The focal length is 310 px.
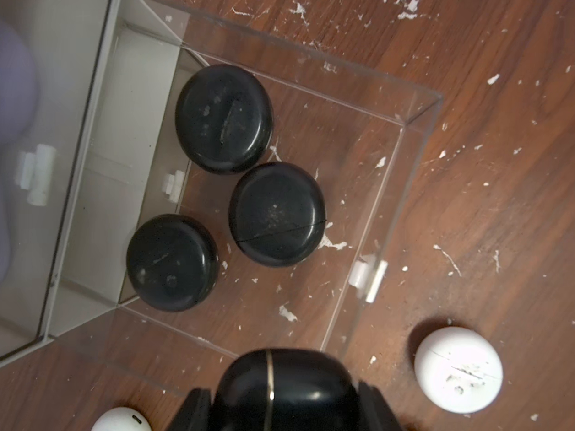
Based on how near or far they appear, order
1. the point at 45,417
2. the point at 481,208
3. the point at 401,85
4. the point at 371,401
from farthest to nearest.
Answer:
the point at 45,417 > the point at 481,208 > the point at 401,85 > the point at 371,401

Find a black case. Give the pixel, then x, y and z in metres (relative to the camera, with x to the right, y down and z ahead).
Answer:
(283, 378), at (-0.001, 0.043, 0.086)

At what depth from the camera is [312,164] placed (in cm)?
21.3

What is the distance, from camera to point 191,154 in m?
0.15

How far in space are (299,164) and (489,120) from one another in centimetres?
12.2

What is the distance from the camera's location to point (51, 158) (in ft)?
0.39

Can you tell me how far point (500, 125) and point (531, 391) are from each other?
0.16m

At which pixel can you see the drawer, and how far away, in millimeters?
(398, 188), 206 millimeters

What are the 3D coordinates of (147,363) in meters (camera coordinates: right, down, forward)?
(-0.111, 0.110, 0.241)

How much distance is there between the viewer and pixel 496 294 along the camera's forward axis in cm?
20.3

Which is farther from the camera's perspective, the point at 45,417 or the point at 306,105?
the point at 45,417

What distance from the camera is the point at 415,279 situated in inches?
8.23

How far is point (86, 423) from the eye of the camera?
0.25 m

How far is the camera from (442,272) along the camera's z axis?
0.21 meters

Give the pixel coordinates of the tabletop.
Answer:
(554, 111)

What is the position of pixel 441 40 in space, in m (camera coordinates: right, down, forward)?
(0.097, -0.104, 0.198)

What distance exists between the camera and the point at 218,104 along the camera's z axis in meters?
0.15

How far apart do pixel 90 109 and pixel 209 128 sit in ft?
0.16

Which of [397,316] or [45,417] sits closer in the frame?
[397,316]

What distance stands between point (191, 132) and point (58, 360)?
23.3 centimetres
